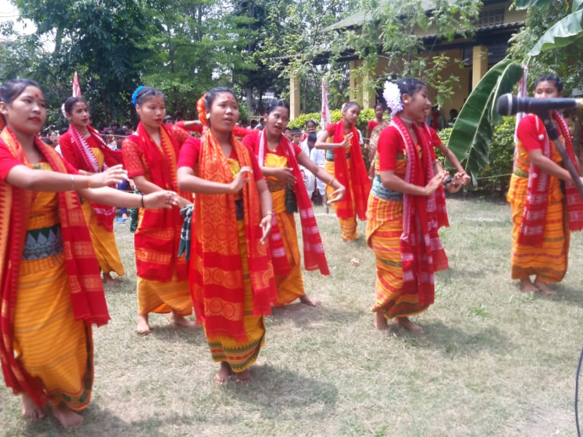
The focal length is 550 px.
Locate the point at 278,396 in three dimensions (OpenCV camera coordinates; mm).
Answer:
(-86, 1133, 3496)

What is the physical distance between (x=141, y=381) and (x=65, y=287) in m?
1.05

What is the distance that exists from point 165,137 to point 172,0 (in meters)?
16.5

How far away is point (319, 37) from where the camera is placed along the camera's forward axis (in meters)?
18.6

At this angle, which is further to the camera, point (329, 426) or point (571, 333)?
point (571, 333)

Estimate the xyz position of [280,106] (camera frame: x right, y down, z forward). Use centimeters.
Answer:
(-10, -100, 486)

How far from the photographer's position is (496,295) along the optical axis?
534 centimetres

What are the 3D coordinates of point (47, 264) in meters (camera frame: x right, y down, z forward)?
(-1.32, 0.25, 2.91)

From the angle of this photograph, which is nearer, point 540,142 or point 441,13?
point 540,142

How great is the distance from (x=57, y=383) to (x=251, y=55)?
78.3 feet

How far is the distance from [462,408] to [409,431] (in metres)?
0.45

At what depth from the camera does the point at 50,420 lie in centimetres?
315

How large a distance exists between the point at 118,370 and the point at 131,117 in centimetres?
1725

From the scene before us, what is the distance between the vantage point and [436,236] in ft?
14.0

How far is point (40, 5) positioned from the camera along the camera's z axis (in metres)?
16.6

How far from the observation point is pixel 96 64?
1795 cm

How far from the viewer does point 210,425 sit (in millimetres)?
3177

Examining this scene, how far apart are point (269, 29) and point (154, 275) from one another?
23723 mm

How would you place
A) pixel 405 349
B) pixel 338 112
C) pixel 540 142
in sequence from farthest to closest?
1. pixel 338 112
2. pixel 540 142
3. pixel 405 349

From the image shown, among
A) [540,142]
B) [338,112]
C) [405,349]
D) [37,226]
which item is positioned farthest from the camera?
[338,112]

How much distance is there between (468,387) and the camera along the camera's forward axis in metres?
3.58

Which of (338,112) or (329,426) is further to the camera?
(338,112)

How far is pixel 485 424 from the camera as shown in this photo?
10.3 feet
